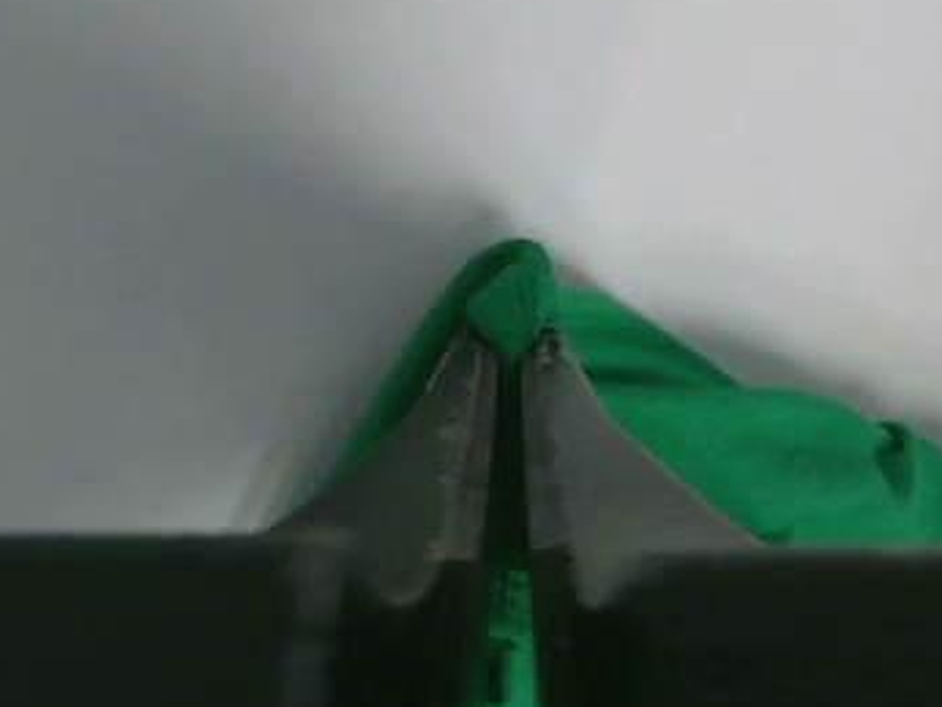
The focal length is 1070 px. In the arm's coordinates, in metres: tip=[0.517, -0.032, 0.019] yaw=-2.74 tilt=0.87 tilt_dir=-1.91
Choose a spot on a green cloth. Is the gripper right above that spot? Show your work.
Green cloth: at (785, 454)
Going straight down, the gripper lands at: (484, 327)
Gap right in the image ≈ 0.067 m
Gap up in the image ≈ -0.042 m
Image right, in the arm's axes = (cos(yaw), sin(yaw)) = (cos(-2.74), sin(-2.74)) = (-0.920, -0.391)
Image up, in the arm's axes = (-sin(yaw), cos(yaw)) = (0.391, -0.920)
Move = gap right * image right + gap up * image up = 0.067 * (-0.920, -0.391) + (-0.042) * (0.391, -0.920) = (-0.078, 0.012) m
New position = tip + move = (0.517, -0.032) + (-0.078, 0.012) = (0.439, -0.020) m
Distance to move = sqrt((-0.078)^2 + 0.012^2) = 0.079 m
Lined up (within 0.02 m)? 0.079 >= 0.02, so no
